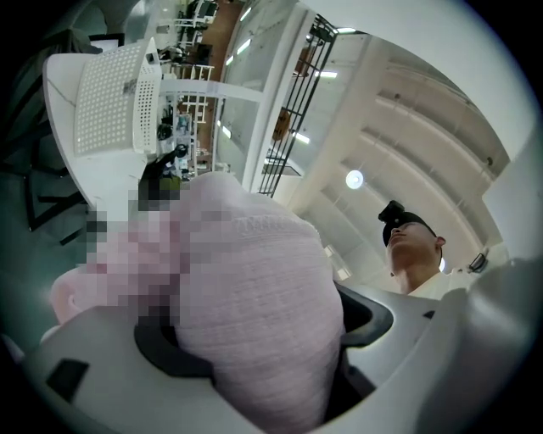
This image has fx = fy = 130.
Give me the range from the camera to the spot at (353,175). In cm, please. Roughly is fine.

324

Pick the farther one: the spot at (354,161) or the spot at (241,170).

spot at (354,161)

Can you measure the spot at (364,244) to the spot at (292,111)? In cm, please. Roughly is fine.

520

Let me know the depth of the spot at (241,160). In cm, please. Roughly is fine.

340

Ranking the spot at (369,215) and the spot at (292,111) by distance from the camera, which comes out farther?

spot at (369,215)

